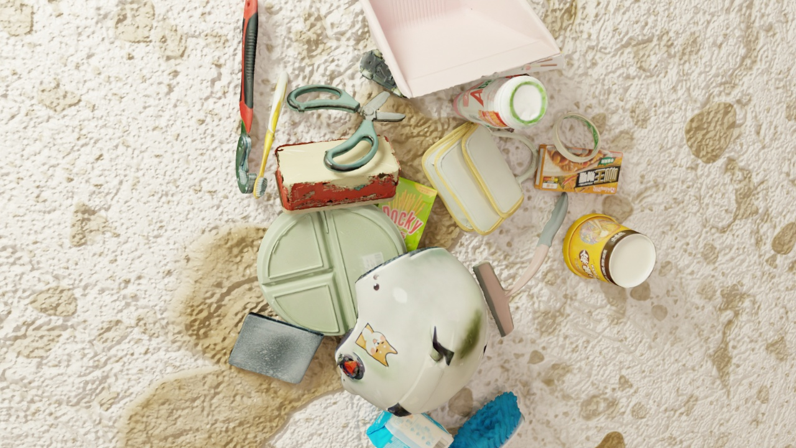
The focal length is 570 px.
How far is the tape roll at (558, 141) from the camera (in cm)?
94.7
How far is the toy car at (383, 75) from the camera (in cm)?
84.1
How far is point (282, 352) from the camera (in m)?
0.857
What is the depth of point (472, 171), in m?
0.879
